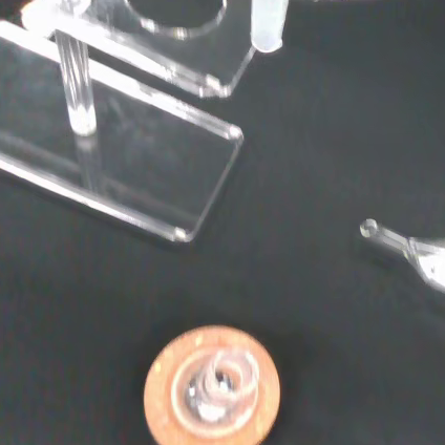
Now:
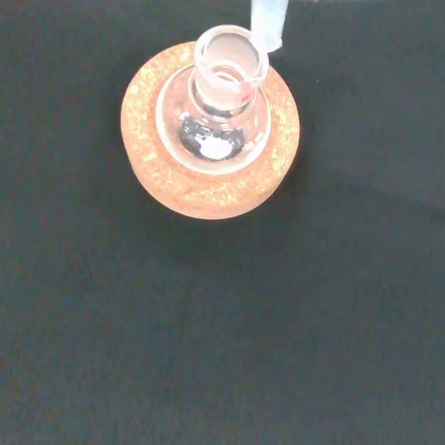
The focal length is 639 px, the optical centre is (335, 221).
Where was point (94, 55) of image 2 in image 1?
[131, 327]
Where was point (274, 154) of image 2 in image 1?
[258, 418]
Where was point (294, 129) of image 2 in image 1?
[275, 398]
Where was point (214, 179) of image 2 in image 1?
[209, 440]
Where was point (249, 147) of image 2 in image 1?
[239, 415]
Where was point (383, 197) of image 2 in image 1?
out of view
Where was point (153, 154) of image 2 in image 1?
[166, 419]
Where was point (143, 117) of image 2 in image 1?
[161, 390]
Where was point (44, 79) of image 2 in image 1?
[90, 346]
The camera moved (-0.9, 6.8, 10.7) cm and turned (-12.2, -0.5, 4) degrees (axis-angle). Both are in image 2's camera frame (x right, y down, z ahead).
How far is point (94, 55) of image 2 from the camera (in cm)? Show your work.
Same point in image 1: (131, 327)
Lens distortion: small
Without the rotation = (131, 327) rotated by (12.2, 0.5, -4) degrees = (143, 203)
Parallax in y = 203 - 55 = 148 px
Pixels from centre = 203 - 221 = -18 px
Depth = (focal length × move down - pixels from centre × move ahead) / parallax = (639 × 6.8 - (-18) × 10.7) / 148 = (4345.2 - (-192.6)) / 148 = 4537.8 / 148 = 30.7 cm
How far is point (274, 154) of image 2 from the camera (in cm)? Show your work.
Same point in image 1: (258, 418)
Lens distortion: small
Without the rotation = (258, 418) rotated by (12.2, 0.5, -4) degrees = (275, 281)
Parallax in y = 281 - 154 = 127 px
Pixels from centre = 281 - 221 = 60 px
Depth = (focal length × move down - pixels from centre × move ahead) / parallax = (639 × 6.8 - 60 × 10.7) / 127 = (4345.2 - 642) / 127 = 3703.2 / 127 = 29.2 cm
